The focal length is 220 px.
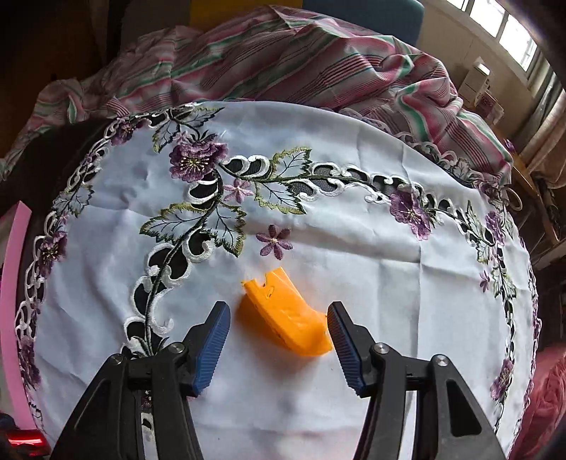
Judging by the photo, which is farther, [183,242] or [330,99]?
[330,99]

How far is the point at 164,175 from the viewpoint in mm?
189

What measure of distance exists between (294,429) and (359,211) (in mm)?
193

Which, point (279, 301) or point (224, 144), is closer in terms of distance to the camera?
point (279, 301)

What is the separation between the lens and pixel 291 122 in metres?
0.228

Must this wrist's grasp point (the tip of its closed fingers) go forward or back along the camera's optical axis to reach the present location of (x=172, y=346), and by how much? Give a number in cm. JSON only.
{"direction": "back", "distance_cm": 5.6}

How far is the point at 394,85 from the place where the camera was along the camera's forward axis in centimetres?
24.1

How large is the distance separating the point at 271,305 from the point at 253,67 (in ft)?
1.400

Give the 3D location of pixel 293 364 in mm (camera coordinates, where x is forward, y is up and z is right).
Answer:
(139, -84, 11)

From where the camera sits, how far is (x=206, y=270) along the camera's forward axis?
6.29 inches

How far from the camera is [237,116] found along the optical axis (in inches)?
8.88

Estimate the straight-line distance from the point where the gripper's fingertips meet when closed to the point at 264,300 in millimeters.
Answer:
11

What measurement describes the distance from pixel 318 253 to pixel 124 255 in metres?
0.166

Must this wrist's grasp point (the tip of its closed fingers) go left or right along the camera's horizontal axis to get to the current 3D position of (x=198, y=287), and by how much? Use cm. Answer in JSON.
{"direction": "left", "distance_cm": 6.1}

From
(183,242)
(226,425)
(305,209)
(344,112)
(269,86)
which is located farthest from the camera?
(269,86)

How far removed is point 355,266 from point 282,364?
0.320ft

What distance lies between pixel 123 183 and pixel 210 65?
0.369 m

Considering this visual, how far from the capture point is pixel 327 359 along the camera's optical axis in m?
0.142

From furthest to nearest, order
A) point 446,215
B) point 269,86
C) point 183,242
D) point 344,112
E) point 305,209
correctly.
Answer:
1. point 269,86
2. point 344,112
3. point 446,215
4. point 305,209
5. point 183,242

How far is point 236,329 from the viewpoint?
14.6 centimetres

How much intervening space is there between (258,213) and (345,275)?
0.286ft

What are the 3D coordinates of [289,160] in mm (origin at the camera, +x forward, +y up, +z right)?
(211, 89, 12)

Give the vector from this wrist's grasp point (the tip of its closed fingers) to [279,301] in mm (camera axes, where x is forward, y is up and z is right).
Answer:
(5, 2, 0)

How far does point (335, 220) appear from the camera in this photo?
0.185 meters

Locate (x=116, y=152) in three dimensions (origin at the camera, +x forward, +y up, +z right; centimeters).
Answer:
(19.8, 11.9, -20.4)

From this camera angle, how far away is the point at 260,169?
0.665 feet

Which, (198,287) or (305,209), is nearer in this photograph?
(198,287)
